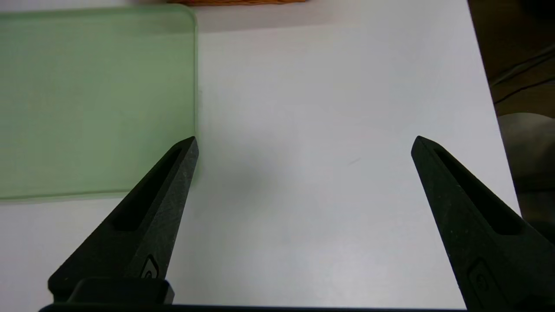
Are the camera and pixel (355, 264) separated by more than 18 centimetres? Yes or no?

Yes

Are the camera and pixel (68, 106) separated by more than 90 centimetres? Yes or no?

No

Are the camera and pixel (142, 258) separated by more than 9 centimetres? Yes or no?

No

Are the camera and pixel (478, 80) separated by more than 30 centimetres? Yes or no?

Yes

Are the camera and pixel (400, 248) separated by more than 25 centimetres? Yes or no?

Yes

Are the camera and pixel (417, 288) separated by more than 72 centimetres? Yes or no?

No

